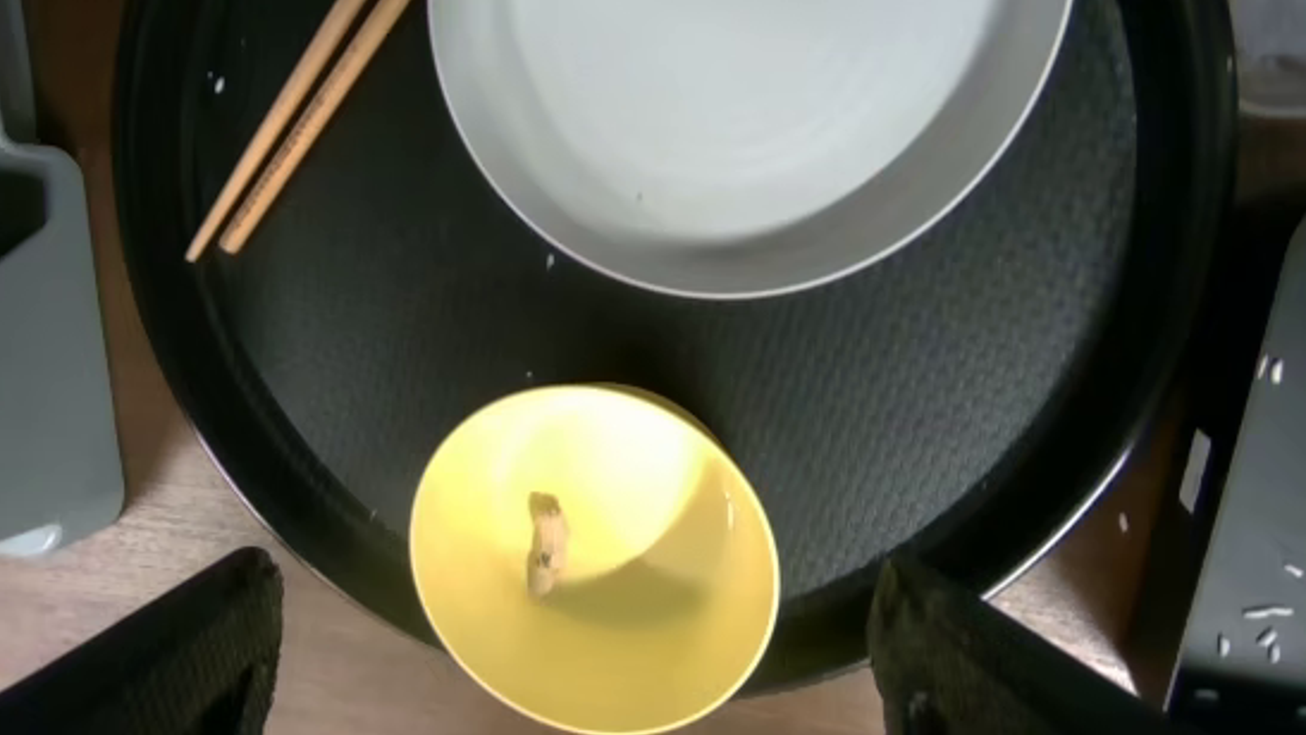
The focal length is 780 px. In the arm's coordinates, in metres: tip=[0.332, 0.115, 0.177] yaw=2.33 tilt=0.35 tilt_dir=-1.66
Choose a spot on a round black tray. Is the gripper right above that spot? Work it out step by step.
Round black tray: at (925, 394)
Spot straight below the gripper: (696, 322)
Offset right in the image ~ 0.076 m
Offset up in the image ~ -0.021 m
Image right, in the arm's axes = (cos(yaw), sin(yaw)) = (cos(2.33), sin(2.33)) = (-0.688, 0.725)
Image up, in the arm's axes = (-sin(yaw), cos(yaw)) = (-0.725, -0.688)
Move = offset right * image right + offset up * image up = 0.076 * (-0.688, 0.725) + (-0.021) * (-0.725, -0.688) = (-0.037, 0.070) m
Target = tip + move = (0.332, 0.115) + (-0.037, 0.070) = (0.295, 0.185) m
Distance to move = sqrt((-0.037)**2 + 0.070**2) = 0.079 m
Lined up (within 0.02 m)? 0.079 >= 0.02, so no
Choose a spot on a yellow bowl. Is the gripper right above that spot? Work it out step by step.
Yellow bowl: at (617, 655)
Spot straight below the gripper: (696, 322)
Offset right in the image ~ -0.020 m
Offset up in the image ~ -0.110 m
Image right, in the arm's axes = (cos(yaw), sin(yaw)) = (cos(2.33), sin(2.33)) = (-0.688, 0.725)
Image up, in the arm's axes = (-sin(yaw), cos(yaw)) = (-0.725, -0.688)
Move = offset right * image right + offset up * image up = -0.020 * (-0.688, 0.725) + (-0.110) * (-0.725, -0.688) = (0.094, 0.061) m
Target = tip + move = (0.332, 0.115) + (0.094, 0.061) = (0.426, 0.176) m
Distance to move = sqrt(0.094**2 + 0.061**2) = 0.112 m
Lined up (within 0.02 m)? 0.112 >= 0.02, so no
